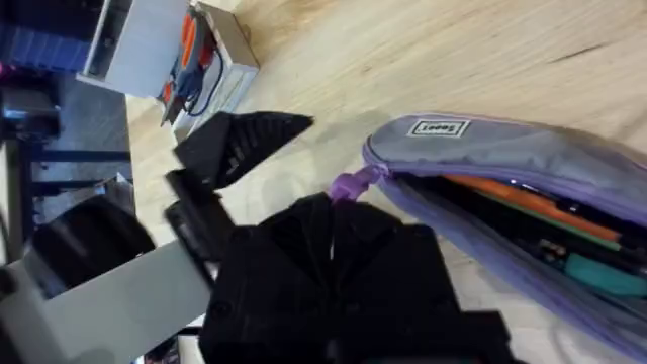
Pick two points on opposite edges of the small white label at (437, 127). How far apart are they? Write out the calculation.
Real size ≈ 3.6 cm
Edges: (412, 127), (466, 129)
Size in the image = √((466 − 412)² + (129 − 127)²) = 54 px
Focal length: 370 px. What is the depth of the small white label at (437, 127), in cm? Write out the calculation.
Depth = focal length × real size ÷ size in the image = 370 × 3.6 ÷ 54 = 24.7 cm
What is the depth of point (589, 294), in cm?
22.3
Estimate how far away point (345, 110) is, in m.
0.383
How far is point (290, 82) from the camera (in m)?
0.440
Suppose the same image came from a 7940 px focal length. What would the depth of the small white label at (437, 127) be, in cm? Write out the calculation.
Depth = focal length × real size ÷ size in the image = 7940 × 3.6 ÷ 54 = 529.3 cm
